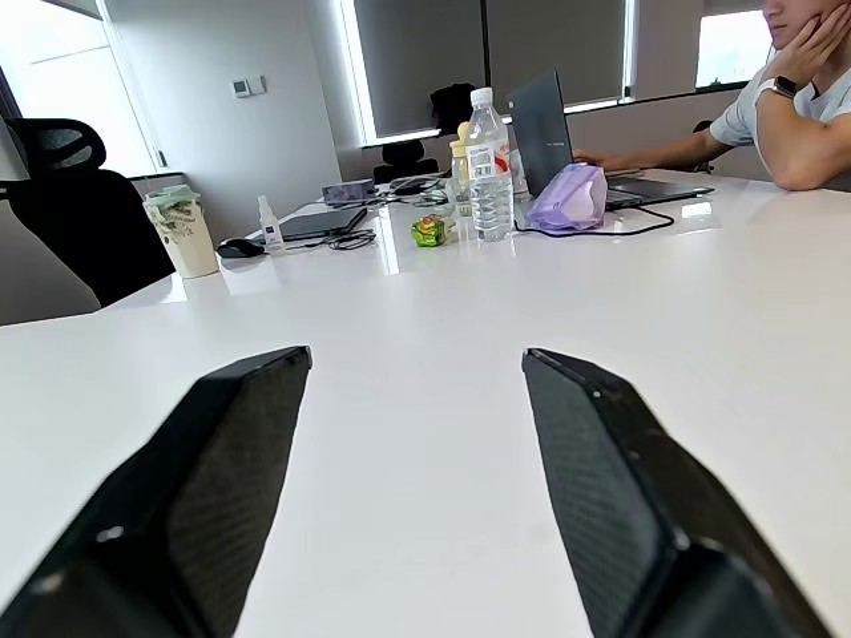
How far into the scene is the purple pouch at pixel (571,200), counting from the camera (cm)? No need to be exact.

The depth is 62cm.

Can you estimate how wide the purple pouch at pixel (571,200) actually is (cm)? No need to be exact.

11cm

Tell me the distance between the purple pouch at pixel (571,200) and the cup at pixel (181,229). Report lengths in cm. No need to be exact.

About 65cm, straight-line.

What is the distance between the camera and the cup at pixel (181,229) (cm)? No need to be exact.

I'd say 69cm.

